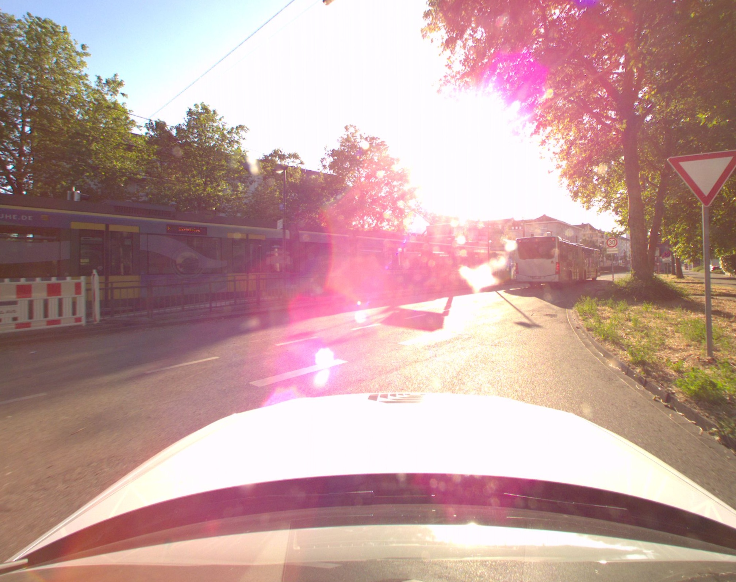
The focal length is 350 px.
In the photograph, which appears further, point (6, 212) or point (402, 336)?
point (6, 212)

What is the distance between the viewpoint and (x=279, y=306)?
11427 mm

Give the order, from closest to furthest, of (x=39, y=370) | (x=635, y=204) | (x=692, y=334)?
(x=39, y=370) → (x=692, y=334) → (x=635, y=204)

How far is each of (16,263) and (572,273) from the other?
991 inches

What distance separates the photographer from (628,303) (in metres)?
11.0

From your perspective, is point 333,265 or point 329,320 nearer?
point 329,320

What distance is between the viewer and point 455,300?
45.9 ft

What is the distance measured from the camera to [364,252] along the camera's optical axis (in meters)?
18.2

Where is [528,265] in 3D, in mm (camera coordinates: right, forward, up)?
(9424, 20048, 1457)

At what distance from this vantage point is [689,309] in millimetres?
9161

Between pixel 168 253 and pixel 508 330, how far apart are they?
10.4m

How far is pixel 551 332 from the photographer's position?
754 cm

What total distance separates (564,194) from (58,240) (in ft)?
81.6

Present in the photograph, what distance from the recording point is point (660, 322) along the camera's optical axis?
7.63 metres

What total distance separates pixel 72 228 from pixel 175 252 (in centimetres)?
254

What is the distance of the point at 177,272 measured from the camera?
1181 centimetres

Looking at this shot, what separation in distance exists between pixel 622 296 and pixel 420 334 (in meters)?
9.00

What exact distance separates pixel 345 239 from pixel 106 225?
366 inches

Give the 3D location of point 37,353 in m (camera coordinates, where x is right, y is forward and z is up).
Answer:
(-5.57, 6.54, -1.02)

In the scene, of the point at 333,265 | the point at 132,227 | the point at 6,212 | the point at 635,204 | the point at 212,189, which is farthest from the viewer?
the point at 212,189

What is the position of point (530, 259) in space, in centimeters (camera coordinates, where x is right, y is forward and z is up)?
(952, 1988, 180)

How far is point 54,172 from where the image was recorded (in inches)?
915

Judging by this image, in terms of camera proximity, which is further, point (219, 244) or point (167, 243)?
point (219, 244)
